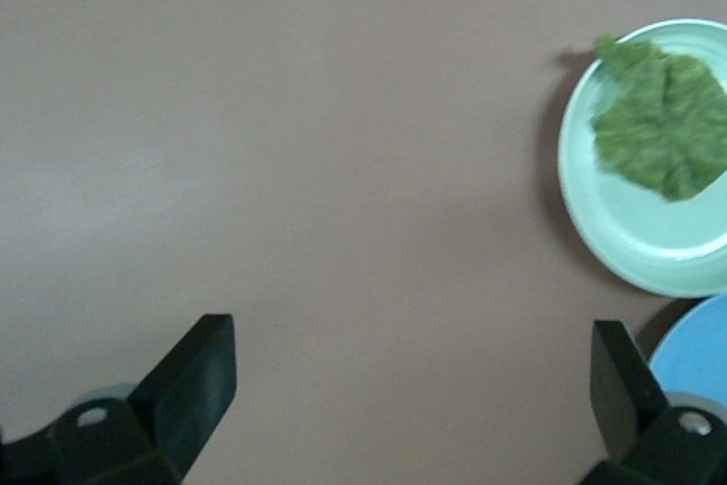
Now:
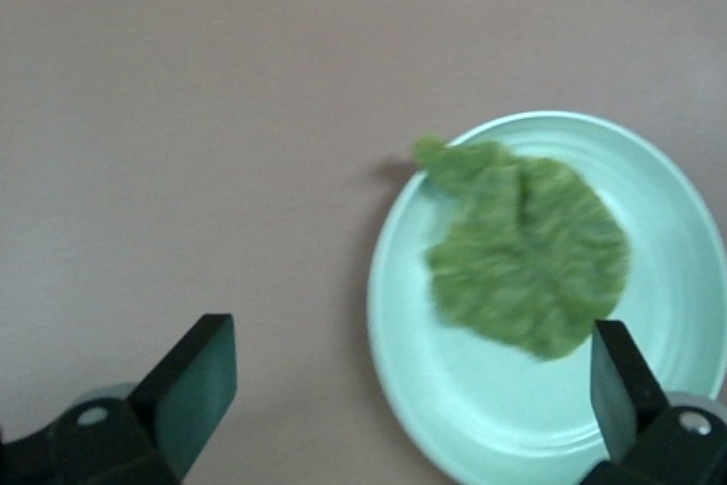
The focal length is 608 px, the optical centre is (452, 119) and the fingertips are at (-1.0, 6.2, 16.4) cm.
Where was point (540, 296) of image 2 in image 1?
[673, 156]
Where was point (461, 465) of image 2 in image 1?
[616, 262]
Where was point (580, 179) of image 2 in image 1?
[709, 72]
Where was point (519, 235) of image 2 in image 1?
[662, 111]
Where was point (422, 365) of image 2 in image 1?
[588, 197]
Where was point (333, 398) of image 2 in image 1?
[525, 214]
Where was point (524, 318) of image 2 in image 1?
[661, 170]
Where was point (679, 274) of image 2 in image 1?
out of view
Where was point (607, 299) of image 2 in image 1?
[721, 162]
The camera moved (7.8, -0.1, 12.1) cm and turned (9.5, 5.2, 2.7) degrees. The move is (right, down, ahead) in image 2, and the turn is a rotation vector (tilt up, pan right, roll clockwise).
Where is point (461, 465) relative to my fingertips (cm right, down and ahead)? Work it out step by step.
Match in image 1: (616, 262)
Lens distortion: small
Without the rotation = (616, 262) rotated by (-9.5, -5.2, -2.7) degrees = (574, 362)
Shift in x = 574 − 461 = 113 px
Pixels from centre = 574 − 452 = 122 px
Depth = (focal length × move right − pixels from centre × move ahead) ÷ shift = (608 × 7.8 − 122 × 12.1) ÷ 113 = (4742.4 − 1476.2) ÷ 113 = 3266.2 ÷ 113 = 28.9 cm
Right of the camera = (x − centre x) × depth ÷ focal length = (461 − 452) × 28.9 ÷ 608 = 0.4 cm
Down from the camera = (y − centre y) × depth ÷ focal length = (465 − 119) × 28.9 ÷ 608 = 16.4 cm
Offset = (right, down, depth) − fingertips = (0.4, 16.4, 28.9) − (-1.0, 6.2, 16.4) = (1.4, 10.2, 12.5) cm
Between the fingers? no
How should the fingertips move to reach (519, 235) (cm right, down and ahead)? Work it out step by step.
Match in image 1: (662, 111)
Lens distortion: small
Without the rotation = (662, 111) rotated by (-9.5, -5.2, -2.7) degrees = (605, 203)
Shift in x = 605 − 519 = 86 px
Pixels from centre = 605 − 452 = 153 px
Depth = (focal length × move right − pixels from centre × move ahead) ÷ shift = (608 × 7.8 − 153 × 12.1) ÷ 86 = (4742.4 − 1851.3) ÷ 86 = 2891.1 ÷ 86 = 33.6 cm
Right of the camera = (x − centre x) × depth ÷ focal length = (519 − 452) × 33.6 ÷ 608 = 3.7 cm
Down from the camera = (y − centre y) × depth ÷ focal length = (235 − 119) × 33.6 ÷ 608 = 6.4 cm
Offset = (right, down, depth) − fingertips = (3.7, 6.4, 33.6) − (-1.0, 6.2, 16.4) = (4.7, 0.2, 17.2) cm
Between the fingers? no
